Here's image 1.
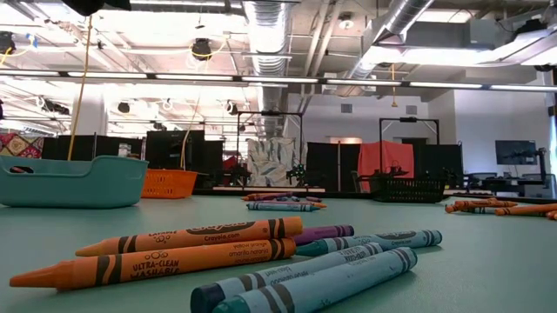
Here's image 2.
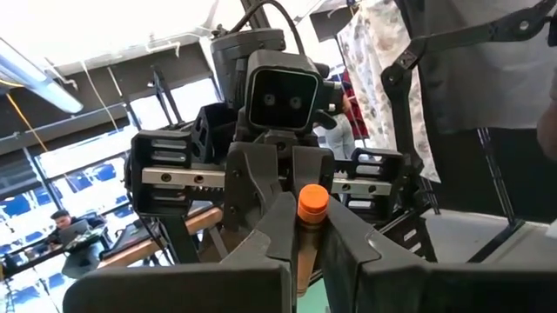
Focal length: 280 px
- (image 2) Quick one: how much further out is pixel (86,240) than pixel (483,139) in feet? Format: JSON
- {"answer_ft": 4.7}
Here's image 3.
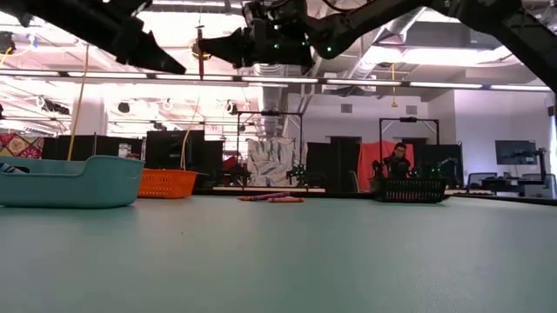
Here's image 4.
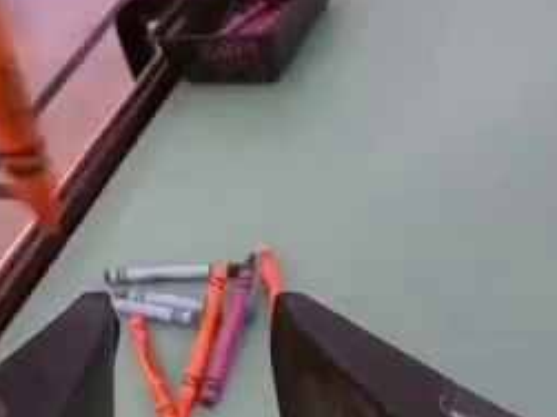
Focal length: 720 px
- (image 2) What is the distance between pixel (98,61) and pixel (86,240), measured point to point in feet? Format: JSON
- {"answer_ft": 6.5}
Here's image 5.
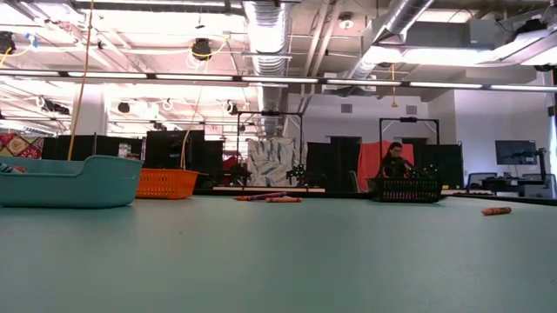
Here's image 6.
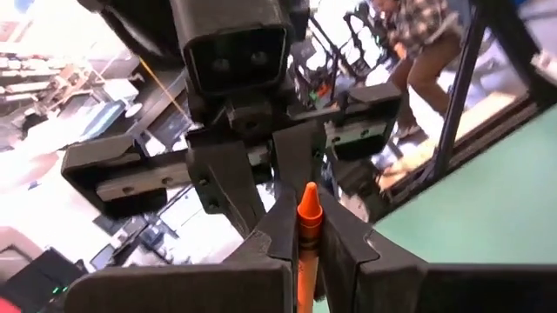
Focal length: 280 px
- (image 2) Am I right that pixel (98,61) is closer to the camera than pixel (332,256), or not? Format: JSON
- {"answer": false}
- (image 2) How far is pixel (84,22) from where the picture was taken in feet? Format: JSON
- {"answer_ft": 8.6}
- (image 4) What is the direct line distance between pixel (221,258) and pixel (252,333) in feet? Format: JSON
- {"answer_ft": 0.2}
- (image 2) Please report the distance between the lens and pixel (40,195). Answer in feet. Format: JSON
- {"answer_ft": 9.5}
